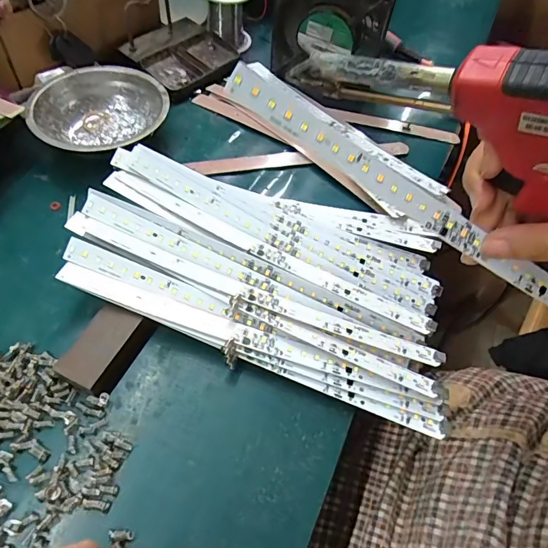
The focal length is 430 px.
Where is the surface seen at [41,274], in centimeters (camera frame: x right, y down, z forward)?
(-18.7, 0.0, 34.8)

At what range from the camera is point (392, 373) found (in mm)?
301

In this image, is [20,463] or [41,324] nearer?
[20,463]

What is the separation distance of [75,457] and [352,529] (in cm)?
22.3

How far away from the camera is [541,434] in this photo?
0.32m

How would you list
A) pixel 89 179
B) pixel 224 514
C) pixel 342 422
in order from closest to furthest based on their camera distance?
1. pixel 224 514
2. pixel 342 422
3. pixel 89 179

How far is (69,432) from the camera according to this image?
279 mm

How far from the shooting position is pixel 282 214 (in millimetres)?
380

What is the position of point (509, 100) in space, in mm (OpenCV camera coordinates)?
(104, -77, 192)

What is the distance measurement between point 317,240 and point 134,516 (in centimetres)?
23.9

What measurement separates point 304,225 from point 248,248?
5.7 cm

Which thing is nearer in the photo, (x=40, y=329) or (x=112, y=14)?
(x=40, y=329)

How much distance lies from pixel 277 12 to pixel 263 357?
0.39 metres

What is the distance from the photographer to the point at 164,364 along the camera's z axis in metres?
0.31

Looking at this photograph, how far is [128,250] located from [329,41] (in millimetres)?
319

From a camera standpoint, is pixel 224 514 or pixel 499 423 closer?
pixel 224 514

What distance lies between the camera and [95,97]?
18.13 inches

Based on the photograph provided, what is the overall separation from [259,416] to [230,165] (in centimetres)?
24.6

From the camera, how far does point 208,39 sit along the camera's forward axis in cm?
54.1

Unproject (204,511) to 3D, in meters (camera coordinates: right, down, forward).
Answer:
(-0.042, 0.143, 0.261)

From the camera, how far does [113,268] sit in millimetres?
318

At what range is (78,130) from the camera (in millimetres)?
447

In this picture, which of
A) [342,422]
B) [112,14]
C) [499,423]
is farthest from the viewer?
[112,14]
